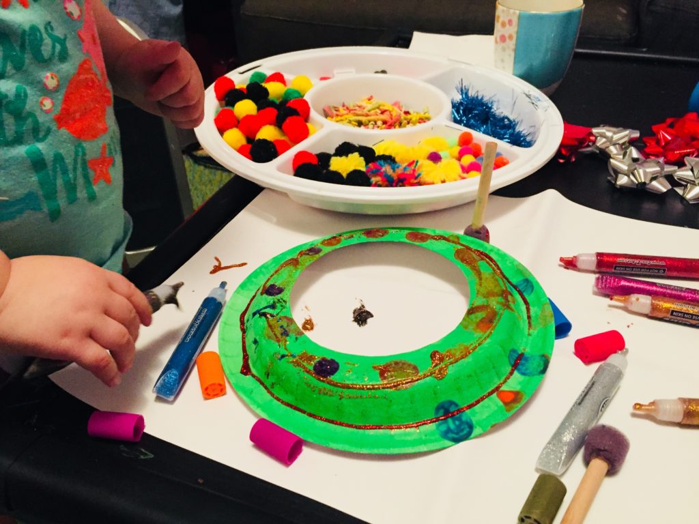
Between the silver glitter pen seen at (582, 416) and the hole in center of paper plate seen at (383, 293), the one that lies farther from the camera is the hole in center of paper plate.
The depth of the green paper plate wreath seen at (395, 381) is 557 mm.
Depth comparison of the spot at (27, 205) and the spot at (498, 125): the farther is the spot at (498, 125).
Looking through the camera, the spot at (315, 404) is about 560 mm away.
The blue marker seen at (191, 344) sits 605 mm from the camera.
